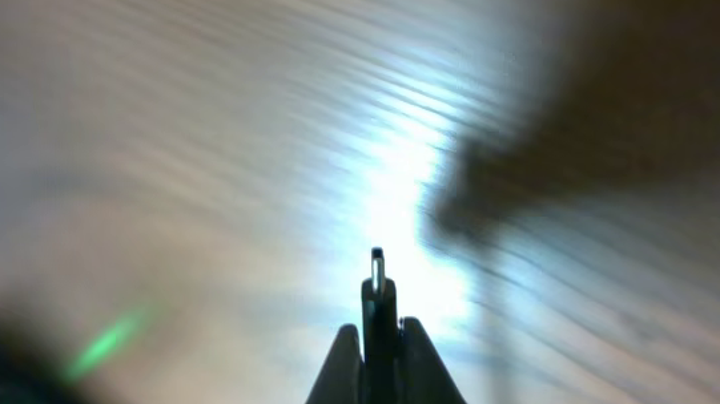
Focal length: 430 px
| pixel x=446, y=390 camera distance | 2.5in. |
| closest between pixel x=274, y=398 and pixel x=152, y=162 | Pixel x=152, y=162. |
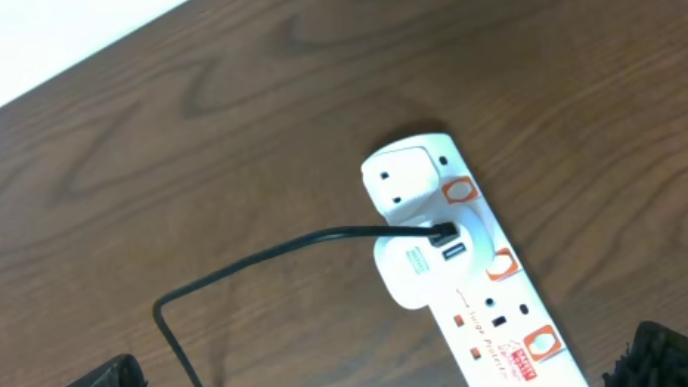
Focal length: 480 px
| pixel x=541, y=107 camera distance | 13.5in. |
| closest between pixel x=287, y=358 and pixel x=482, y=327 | Pixel x=482, y=327. |
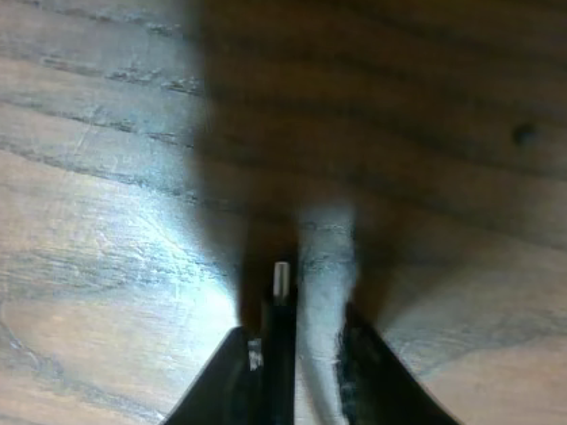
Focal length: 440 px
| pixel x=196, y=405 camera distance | 2.6in. |
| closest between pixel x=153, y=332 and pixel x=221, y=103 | Pixel x=221, y=103. |
